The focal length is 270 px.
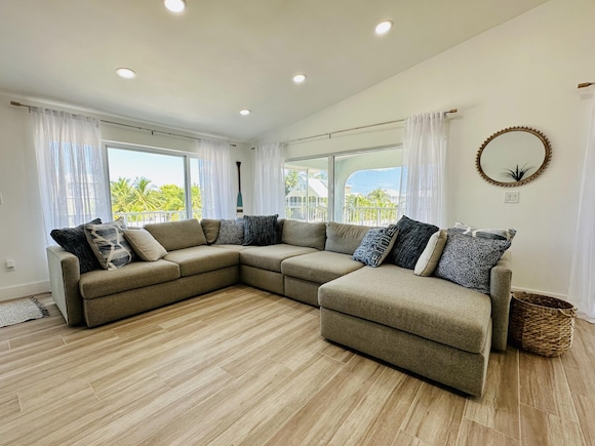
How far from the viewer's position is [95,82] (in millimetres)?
2798

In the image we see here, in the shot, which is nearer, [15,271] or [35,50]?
[35,50]

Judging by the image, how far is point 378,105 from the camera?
3.65 metres

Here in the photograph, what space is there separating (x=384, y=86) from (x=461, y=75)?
2.89 feet

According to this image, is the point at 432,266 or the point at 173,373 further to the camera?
the point at 432,266

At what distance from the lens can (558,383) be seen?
1.61 m

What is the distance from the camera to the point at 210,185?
4.64 meters

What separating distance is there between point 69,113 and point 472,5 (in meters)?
4.32

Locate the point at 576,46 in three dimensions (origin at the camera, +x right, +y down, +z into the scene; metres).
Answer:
(2.53, -1.60, 2.47)

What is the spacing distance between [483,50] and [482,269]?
2.46m

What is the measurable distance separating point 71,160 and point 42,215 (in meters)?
0.72

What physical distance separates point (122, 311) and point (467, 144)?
3.98 m

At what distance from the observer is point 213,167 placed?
15.3 ft

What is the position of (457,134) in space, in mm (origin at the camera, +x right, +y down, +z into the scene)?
(1839, -1012, 3116)

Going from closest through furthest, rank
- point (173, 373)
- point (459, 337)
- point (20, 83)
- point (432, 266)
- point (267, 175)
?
point (459, 337) < point (173, 373) < point (432, 266) < point (20, 83) < point (267, 175)

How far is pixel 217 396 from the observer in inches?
60.2

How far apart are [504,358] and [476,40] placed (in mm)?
3105

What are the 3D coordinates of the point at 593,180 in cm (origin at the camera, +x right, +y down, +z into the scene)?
(264, -37, 240)

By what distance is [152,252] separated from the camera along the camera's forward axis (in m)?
2.96

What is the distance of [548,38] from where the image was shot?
257 centimetres

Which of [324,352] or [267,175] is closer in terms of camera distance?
[324,352]

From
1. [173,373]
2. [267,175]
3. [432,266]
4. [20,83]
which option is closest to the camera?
[173,373]

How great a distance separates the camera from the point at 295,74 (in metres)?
3.12
